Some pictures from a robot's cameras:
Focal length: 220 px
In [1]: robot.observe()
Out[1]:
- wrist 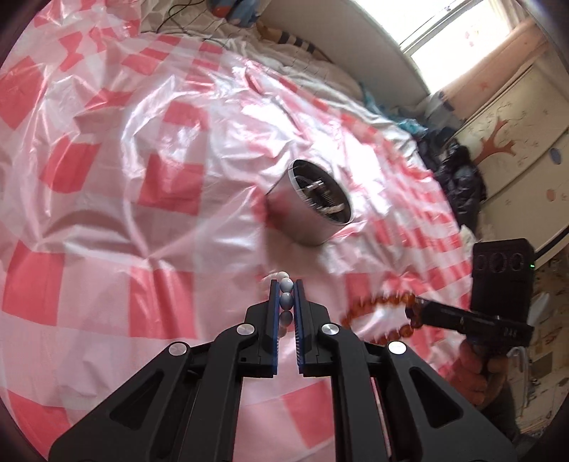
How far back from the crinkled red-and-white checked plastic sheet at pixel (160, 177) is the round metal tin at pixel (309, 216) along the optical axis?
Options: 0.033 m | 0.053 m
0.053 m

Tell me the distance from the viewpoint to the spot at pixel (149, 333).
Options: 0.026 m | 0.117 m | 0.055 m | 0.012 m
0.117 m

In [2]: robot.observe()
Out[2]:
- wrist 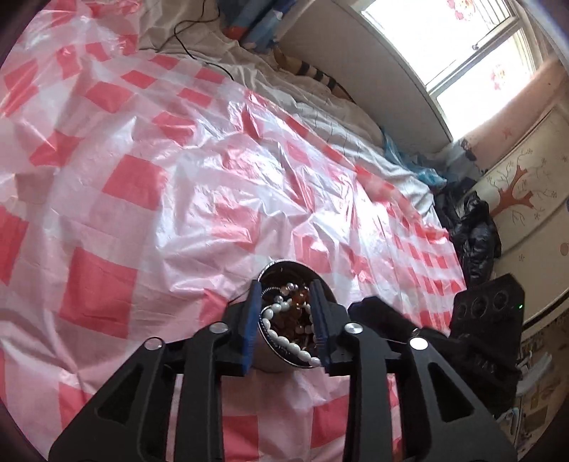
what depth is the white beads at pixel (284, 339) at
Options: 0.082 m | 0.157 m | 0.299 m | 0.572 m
0.157 m

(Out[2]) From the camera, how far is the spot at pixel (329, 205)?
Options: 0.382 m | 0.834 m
0.382 m

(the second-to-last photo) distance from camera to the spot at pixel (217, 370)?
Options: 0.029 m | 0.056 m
0.056 m

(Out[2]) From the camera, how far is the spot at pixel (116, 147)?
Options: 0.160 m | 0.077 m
0.160 m

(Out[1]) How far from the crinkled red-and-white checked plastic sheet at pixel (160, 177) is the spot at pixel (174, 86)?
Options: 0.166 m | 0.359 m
0.166 m

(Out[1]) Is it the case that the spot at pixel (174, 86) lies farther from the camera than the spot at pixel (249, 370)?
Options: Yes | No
Yes

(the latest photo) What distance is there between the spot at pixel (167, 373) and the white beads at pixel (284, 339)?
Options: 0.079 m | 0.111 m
0.111 m

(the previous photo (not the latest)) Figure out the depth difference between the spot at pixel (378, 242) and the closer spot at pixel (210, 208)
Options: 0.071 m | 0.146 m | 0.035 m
0.146 m

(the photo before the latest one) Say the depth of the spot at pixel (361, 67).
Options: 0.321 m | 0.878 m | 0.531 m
0.878 m

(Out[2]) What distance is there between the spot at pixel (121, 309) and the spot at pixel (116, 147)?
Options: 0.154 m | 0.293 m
0.154 m

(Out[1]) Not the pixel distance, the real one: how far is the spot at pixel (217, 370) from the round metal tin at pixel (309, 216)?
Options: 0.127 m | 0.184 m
0.184 m

